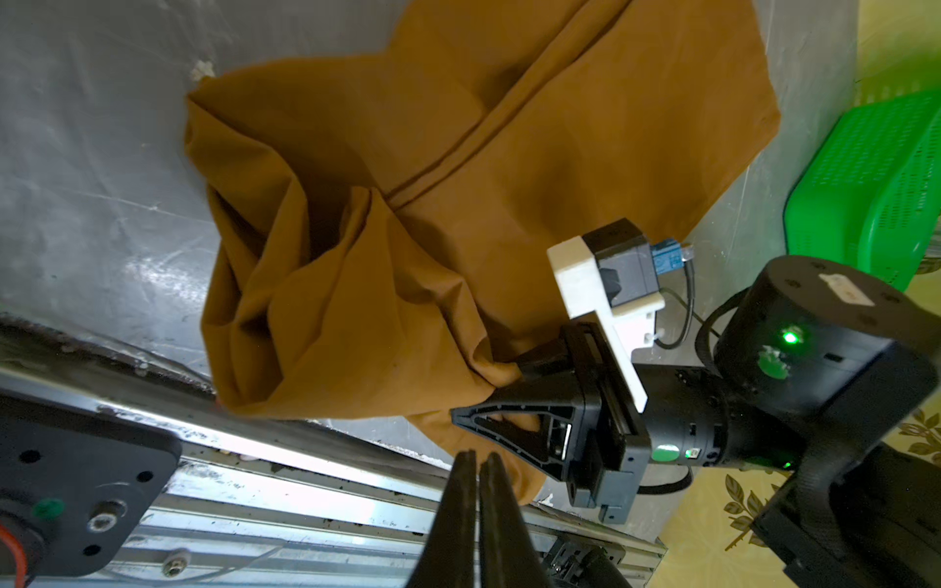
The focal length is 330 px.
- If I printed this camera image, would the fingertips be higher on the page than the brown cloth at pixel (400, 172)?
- no
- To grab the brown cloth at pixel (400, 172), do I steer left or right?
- left
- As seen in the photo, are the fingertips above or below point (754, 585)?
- above
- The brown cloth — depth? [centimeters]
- 17.7 centimetres
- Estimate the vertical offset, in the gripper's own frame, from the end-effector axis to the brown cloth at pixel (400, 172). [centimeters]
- up 5.9 centimetres
